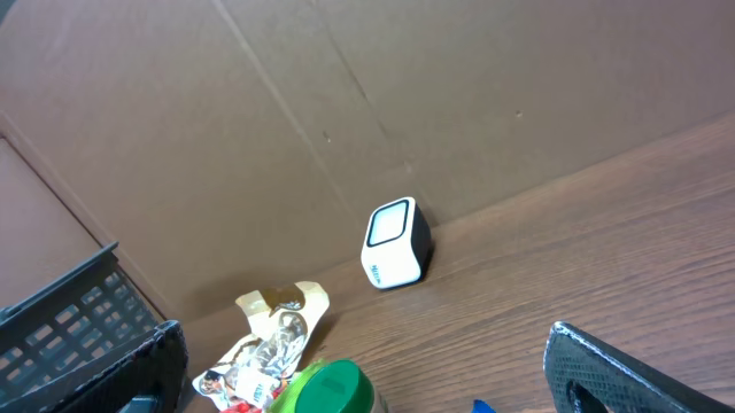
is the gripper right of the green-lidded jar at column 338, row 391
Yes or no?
Yes
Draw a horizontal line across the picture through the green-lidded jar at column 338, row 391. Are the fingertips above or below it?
In the picture, the fingertips are above the green-lidded jar at column 338, row 391.
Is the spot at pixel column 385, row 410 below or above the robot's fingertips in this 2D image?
In the 2D image, the spot at pixel column 385, row 410 is below the robot's fingertips.
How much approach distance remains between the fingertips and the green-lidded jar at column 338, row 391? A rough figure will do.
The approach depth from the fingertips to the green-lidded jar at column 338, row 391 is about 0.14 meters.
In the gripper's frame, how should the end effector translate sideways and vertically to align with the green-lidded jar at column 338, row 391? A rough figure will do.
The in-plane displacement from the gripper axis to the green-lidded jar at column 338, row 391 amounts to 0.02 meters to the left and 0.20 meters down.
